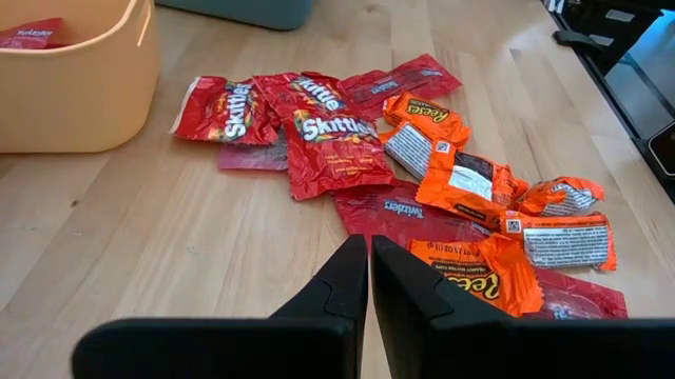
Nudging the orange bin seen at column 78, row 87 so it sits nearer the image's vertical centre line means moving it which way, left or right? Right
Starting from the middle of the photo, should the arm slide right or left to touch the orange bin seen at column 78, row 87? Left
